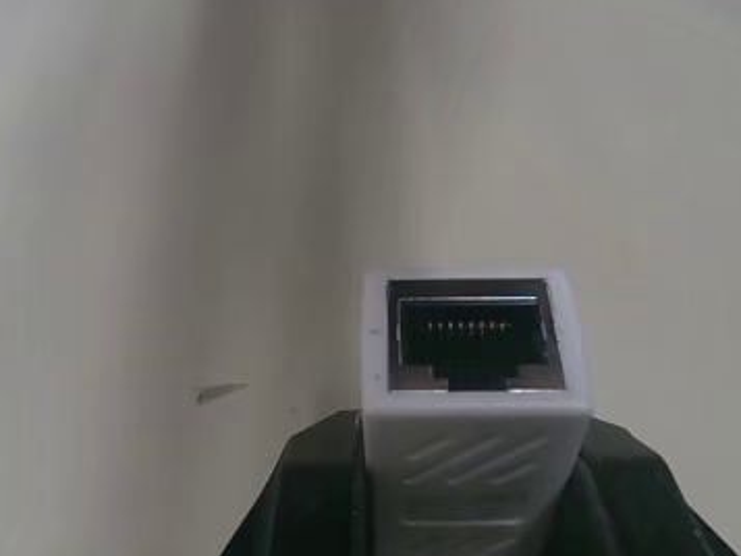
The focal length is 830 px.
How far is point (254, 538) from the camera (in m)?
0.07
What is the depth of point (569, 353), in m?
0.07
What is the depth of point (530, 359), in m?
0.08
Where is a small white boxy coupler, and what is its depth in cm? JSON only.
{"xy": [470, 364], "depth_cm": 7.6}
